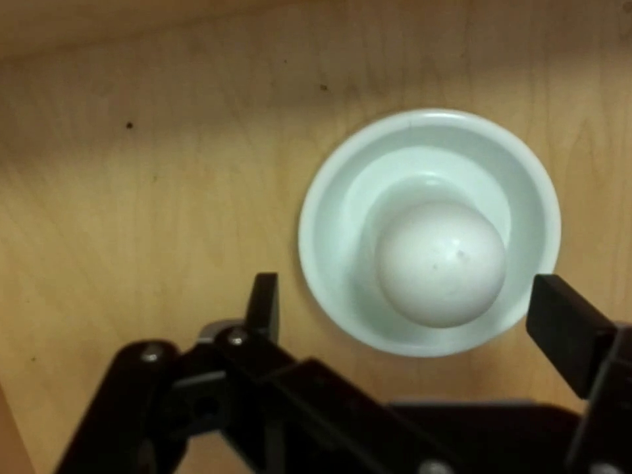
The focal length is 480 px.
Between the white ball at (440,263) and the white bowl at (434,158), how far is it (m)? 0.060 m
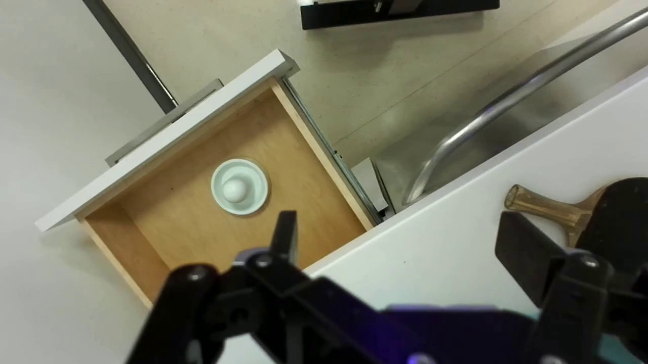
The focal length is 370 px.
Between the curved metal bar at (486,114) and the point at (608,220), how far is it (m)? 0.203 m
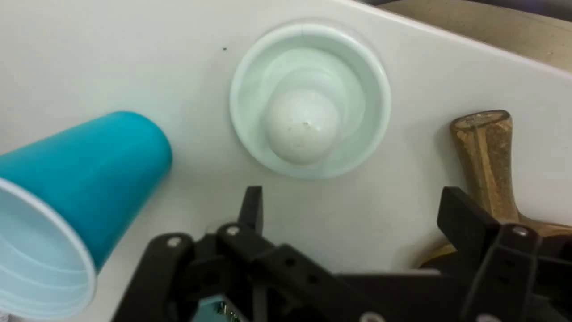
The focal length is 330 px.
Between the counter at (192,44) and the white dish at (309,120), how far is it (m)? 0.108 m
